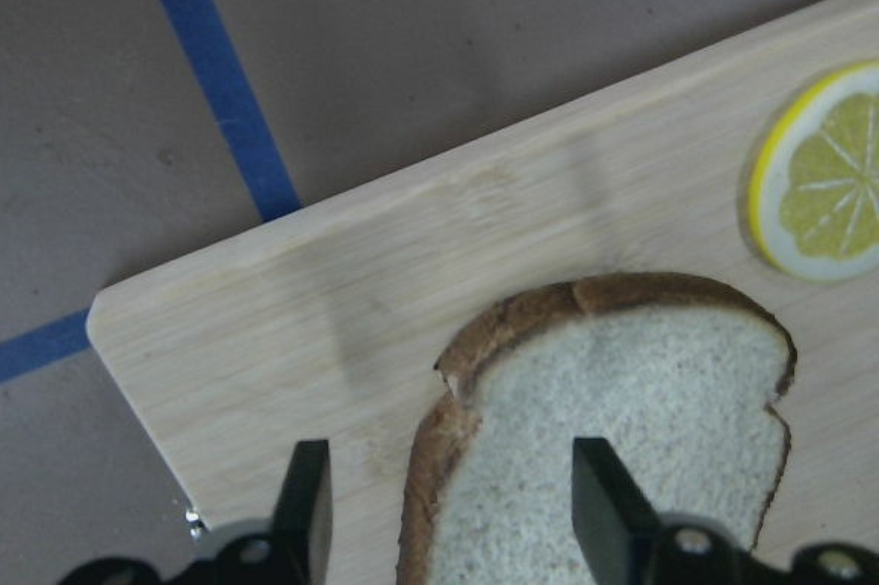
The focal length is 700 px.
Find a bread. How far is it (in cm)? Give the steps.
Location: (669, 365)
Edges: (419, 429), (785, 429)
Span in the image = 785 - 419 = 366 px
Real span: about 9.7 cm
Depth = focal length * real span / span in the image = 700 * 9.7 / 366 = 18.6 cm
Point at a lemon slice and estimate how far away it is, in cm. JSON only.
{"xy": [813, 195], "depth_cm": 17.4}
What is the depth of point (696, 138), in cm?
16.5
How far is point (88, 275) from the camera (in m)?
0.163
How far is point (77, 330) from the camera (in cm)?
16.8
